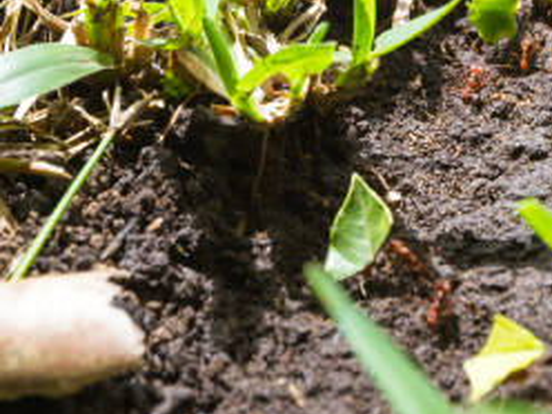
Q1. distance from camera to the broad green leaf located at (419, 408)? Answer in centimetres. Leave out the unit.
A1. 22.0

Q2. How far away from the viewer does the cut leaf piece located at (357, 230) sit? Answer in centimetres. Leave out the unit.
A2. 27.8

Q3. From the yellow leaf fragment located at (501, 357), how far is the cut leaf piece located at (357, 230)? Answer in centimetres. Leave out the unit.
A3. 2.9

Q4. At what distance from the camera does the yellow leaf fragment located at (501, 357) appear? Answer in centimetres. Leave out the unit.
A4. 26.5

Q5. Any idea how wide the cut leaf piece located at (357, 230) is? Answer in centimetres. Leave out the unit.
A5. 0.8

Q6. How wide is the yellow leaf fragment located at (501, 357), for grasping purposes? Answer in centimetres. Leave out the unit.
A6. 0.7

